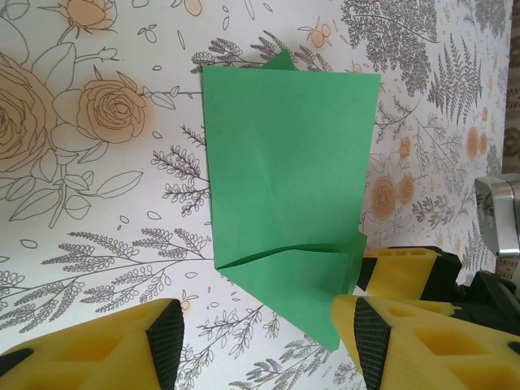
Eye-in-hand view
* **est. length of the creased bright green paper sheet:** 15.1 centimetres.
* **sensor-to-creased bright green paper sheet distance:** 17.4 centimetres.
